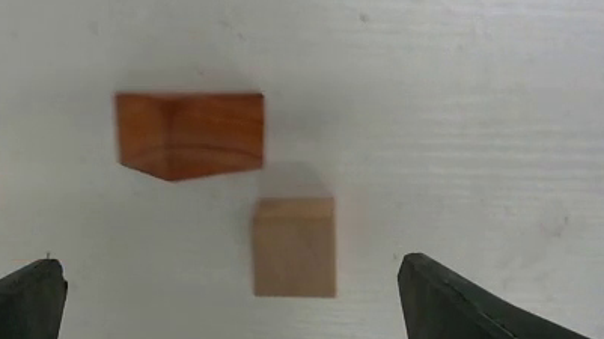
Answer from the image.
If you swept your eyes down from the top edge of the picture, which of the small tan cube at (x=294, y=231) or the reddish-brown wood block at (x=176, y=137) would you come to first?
the reddish-brown wood block
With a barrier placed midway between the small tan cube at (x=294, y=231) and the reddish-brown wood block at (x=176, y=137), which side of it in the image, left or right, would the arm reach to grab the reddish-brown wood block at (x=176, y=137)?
left
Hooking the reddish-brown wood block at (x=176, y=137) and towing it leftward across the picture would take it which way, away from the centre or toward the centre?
away from the centre
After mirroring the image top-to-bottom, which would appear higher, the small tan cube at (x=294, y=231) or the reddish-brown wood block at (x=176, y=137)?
the small tan cube
